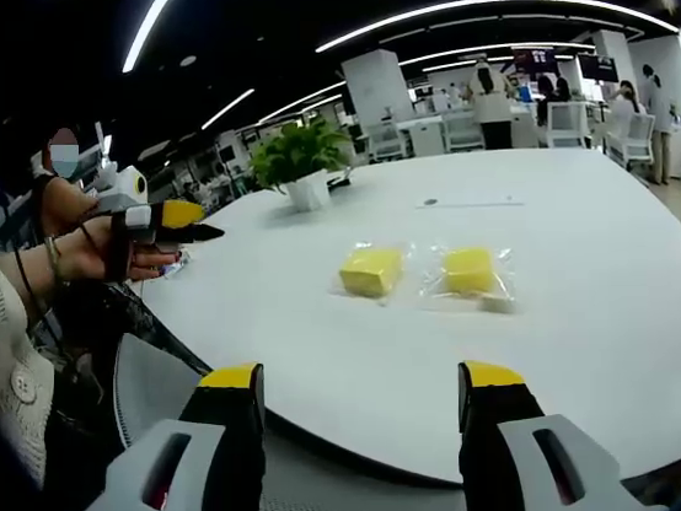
> If the yellow silicone block at (371,272) were perfectly sharp in this shot, would any blur on the potted plant come from it being in front of the focus or behind the focus?
Behind the focus
> If the potted plant were put where the yellow silicone block at (371,272) is and the yellow silicone block at (371,272) where the potted plant is, would the yellow silicone block at (371,272) be moving away from the camera?
Yes
> If a waterline drawn on the image rose steadily from its bottom edge, which of the yellow silicone block at (371,272) or the potted plant would it reach first?
The yellow silicone block
> If the image is read out row by row starting from the top, is the yellow silicone block at (371,272) reached before the potted plant?
No
